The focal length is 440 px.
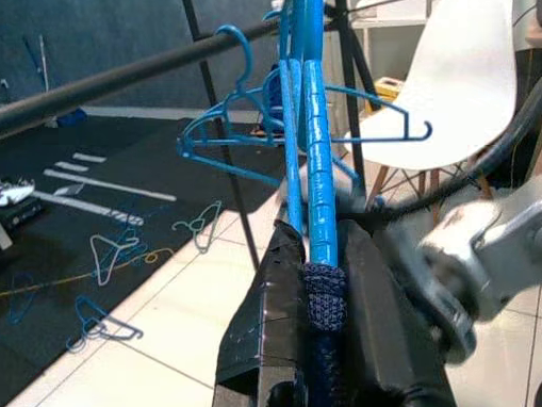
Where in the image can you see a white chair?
(455, 59)

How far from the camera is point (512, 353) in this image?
108.2 centimetres

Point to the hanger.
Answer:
(308, 153)

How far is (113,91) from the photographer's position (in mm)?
355

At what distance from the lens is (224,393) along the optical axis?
63mm

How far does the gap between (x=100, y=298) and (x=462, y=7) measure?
1.41m

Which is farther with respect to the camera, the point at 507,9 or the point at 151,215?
the point at 151,215

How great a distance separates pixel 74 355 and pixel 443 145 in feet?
3.87

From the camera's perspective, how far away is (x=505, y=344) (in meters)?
1.10

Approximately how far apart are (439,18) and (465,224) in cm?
122.6

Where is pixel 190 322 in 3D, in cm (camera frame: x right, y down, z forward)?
(-23.5, 34.4, 125.7)

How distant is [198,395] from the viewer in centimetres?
105.8

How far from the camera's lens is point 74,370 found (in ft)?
3.81

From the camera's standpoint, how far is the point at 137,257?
1.53 metres

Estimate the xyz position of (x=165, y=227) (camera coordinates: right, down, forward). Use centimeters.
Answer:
(-40.6, 9.3, 166.4)

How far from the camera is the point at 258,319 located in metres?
0.07

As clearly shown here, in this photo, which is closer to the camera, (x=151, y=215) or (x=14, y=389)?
(x=14, y=389)

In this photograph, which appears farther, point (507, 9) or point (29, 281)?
point (29, 281)

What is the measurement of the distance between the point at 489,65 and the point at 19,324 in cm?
158.1
